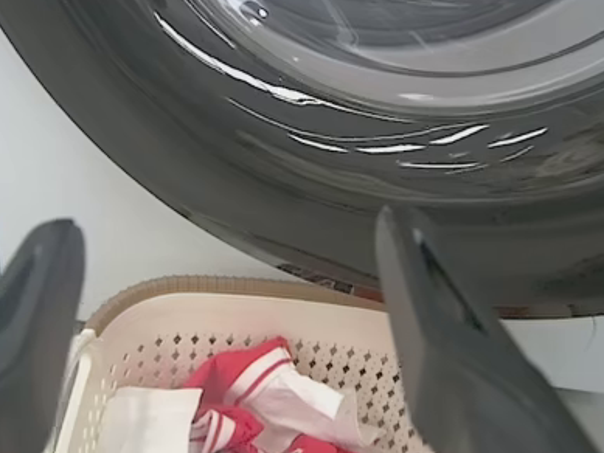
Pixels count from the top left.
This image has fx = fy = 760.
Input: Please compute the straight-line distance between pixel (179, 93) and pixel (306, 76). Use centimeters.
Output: The 3D distance between pixel (179, 93) and pixel (306, 76) comes to 7.1 centimeters.
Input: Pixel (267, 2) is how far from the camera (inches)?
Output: Pixel (267, 2) lies at roughly 16.0 inches from the camera.
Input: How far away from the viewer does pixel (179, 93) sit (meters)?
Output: Pixel (179, 93) is at a depth of 0.407 meters.
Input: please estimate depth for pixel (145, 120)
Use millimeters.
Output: Seen from the camera, pixel (145, 120) lies at a depth of 412 millimeters.
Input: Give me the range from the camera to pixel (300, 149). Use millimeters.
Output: From where the picture was taken, pixel (300, 149) is about 416 millimeters away.
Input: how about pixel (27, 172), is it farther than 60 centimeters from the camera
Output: no
